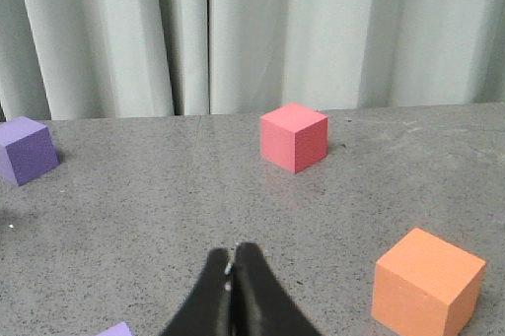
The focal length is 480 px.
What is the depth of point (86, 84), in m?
0.778
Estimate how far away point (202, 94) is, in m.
0.756
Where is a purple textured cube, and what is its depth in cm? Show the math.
Pixel: (22, 152)
Edges: (10, 121), (33, 179)
Apparent span = √((33 - 10)² + (179 - 121)²) = 62 px
Actual span ≈ 8.2 cm
Depth = focal length · actual span / apparent span = 480 · 8.2 / 62 = 63.5 cm
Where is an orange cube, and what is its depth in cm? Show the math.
Pixel: (427, 280)
Edges: (380, 258), (470, 316)
Apparent span = √((470 - 380)² + (316 - 258)²) = 107 px
Actual span ≈ 8.9 cm
Depth = focal length · actual span / apparent span = 480 · 8.9 / 107 = 39.9 cm
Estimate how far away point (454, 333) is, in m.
0.383
